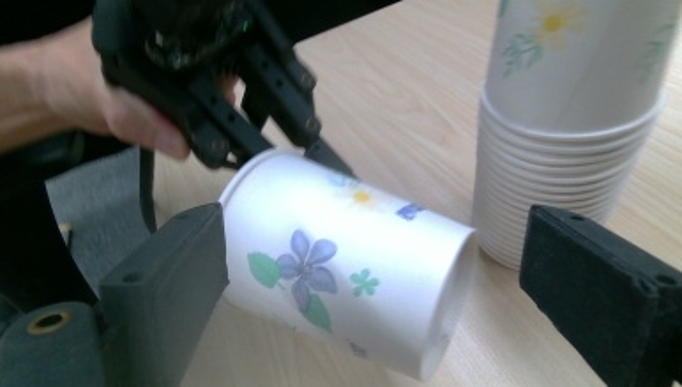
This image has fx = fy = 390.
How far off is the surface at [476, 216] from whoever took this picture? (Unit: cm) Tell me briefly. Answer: Along the camera's viewing axis, the surface at [476, 216] is 23.6 centimeters out.
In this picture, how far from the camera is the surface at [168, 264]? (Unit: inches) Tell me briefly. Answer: From where the picture was taken, the surface at [168, 264] is about 2.7 inches away.
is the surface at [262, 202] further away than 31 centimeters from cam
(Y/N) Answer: N
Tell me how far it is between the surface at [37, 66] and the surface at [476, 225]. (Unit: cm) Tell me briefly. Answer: The distance from the surface at [37, 66] to the surface at [476, 225] is 25.7 centimeters.
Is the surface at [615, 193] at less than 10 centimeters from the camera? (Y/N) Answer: N
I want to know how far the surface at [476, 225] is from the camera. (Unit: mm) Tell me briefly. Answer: The z-distance from the camera to the surface at [476, 225] is 241 millimeters.
